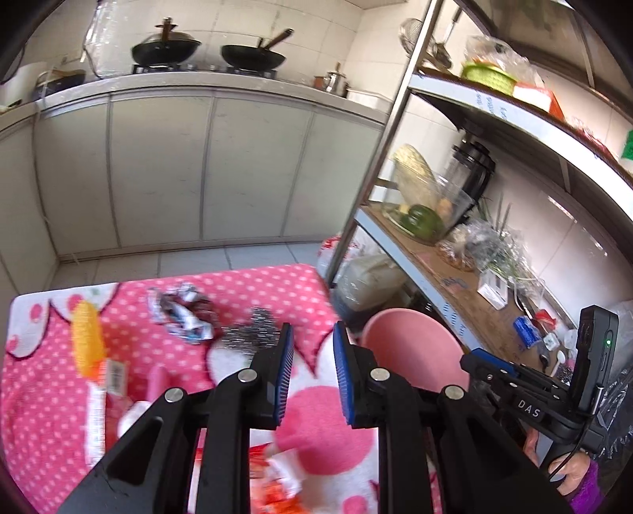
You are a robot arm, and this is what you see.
The distance from the camera to the spot at (x=234, y=250) is 112.6 centimetres.
The z-distance from the camera to the spot at (x=363, y=216) is 61.8 centimetres.
A straight line from the spot at (x=298, y=390) to the spot at (x=336, y=206) would be 108.1 centimetres long.
The distance separating the spot at (x=234, y=250) and the spot at (x=297, y=328) is roughly 91.0 centimetres.
